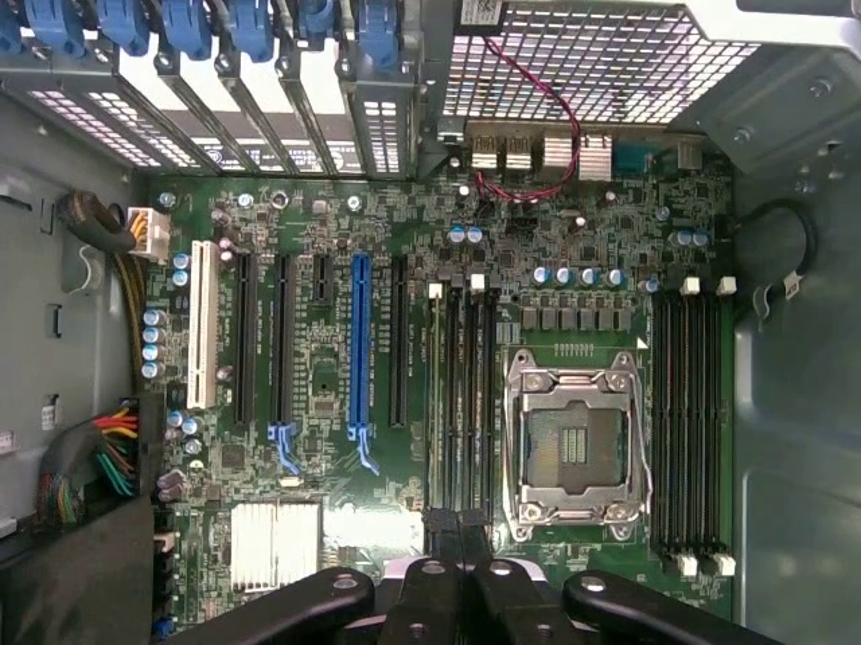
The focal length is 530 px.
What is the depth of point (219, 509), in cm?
28.2
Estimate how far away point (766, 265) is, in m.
0.273
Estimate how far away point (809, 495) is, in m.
0.243
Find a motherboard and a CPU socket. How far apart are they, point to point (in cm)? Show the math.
Motherboard: pixel (378, 355), depth ≈ 28.8 cm
CPU socket: pixel (575, 469), depth ≈ 28.8 cm
Gap across the image ≈ 12.4 cm
Depth gap = 28.8 - 28.8 = 0.0 cm
Total distance = √(gap across the image² + depth gap²) = √(12.4² + 0.0²) = 12.4 cm
